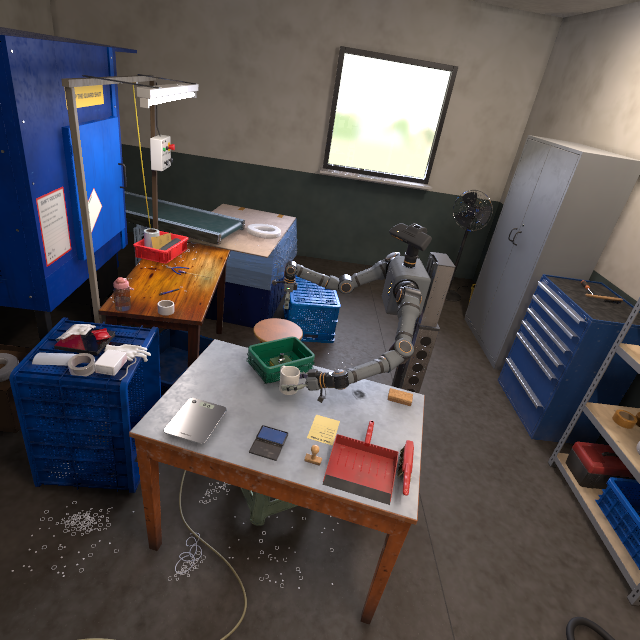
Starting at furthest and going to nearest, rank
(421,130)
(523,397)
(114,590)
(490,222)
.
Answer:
(490,222), (421,130), (523,397), (114,590)

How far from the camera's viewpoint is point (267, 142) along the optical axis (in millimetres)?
4868

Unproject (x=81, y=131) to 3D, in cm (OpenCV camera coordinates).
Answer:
(-119.0, -94.0, 222.0)

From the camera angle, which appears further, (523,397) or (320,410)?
(523,397)

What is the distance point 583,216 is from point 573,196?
0.594 ft

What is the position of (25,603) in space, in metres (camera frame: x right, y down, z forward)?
(-1.175, 1.132, 1.777)

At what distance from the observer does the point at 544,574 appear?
2.23m

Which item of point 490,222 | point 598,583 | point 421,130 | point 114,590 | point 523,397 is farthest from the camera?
point 490,222

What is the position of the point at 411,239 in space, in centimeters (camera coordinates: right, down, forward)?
(43.2, -38.0, 209.9)

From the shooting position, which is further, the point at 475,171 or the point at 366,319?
the point at 475,171

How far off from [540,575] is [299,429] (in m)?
1.51

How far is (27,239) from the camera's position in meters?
2.04

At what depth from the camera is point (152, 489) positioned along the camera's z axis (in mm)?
1810

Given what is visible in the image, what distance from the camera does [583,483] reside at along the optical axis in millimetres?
2630

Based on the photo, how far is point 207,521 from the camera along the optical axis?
220.4 cm

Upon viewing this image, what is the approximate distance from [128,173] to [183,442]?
4311mm

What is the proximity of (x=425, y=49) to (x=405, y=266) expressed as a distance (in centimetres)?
334.9

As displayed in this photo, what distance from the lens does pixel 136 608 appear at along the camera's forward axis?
1820mm

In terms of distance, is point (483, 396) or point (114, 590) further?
point (483, 396)

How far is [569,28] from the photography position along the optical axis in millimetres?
4182

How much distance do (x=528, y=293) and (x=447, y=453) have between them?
1.48 meters

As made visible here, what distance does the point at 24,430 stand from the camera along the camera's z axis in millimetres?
2027

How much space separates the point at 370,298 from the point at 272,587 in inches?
125.43
